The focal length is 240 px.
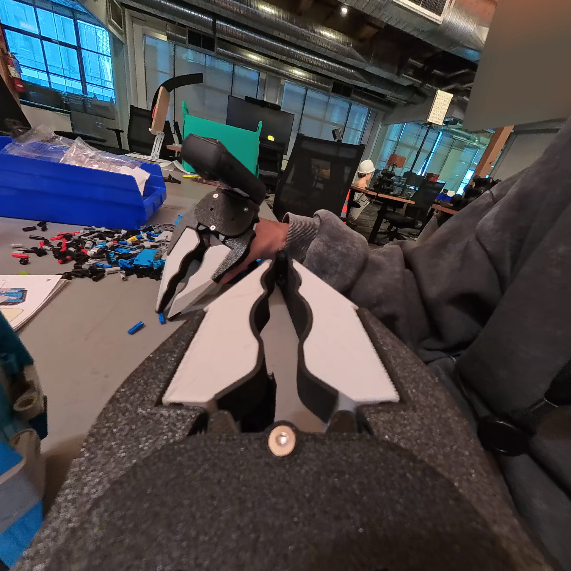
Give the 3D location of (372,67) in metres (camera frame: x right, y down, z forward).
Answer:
(1.676, -4.206, 4.632)

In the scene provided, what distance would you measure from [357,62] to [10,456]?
6461 mm

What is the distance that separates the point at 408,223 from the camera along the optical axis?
134.26 inches

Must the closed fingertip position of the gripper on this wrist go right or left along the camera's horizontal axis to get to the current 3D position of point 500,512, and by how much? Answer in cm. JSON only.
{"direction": "right", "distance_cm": 4.0}

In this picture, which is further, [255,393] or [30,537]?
[30,537]

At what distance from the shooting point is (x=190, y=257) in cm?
27.9

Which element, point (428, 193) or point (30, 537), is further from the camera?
point (428, 193)

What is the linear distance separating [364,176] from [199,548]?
4050mm

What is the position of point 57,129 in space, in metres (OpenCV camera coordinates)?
(-3.532, -2.418, 3.707)

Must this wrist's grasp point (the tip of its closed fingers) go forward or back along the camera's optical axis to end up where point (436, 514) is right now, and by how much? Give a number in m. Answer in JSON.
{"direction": "back", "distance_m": 0.111}

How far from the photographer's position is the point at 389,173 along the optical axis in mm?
3288

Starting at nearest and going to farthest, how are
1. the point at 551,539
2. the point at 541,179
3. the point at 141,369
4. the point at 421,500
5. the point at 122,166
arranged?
the point at 421,500 < the point at 141,369 < the point at 551,539 < the point at 541,179 < the point at 122,166

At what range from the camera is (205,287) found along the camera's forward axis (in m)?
0.263

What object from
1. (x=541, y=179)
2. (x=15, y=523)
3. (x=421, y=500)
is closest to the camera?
(x=421, y=500)

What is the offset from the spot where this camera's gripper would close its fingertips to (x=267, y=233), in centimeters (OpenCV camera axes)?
(-2.4, -5.5, 16.2)

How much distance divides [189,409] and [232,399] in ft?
0.036

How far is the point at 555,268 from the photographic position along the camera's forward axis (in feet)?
0.710

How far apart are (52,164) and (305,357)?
0.518 metres

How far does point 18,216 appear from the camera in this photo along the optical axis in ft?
1.318

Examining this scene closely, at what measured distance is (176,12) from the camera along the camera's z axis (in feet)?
14.063

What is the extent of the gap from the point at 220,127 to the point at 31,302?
130.5cm

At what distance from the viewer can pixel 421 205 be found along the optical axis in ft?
11.133

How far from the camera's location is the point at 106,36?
482.9cm

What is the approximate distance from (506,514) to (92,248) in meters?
0.469

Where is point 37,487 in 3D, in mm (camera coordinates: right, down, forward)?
(-95, 77, 92)

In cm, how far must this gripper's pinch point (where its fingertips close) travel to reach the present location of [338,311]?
6.7
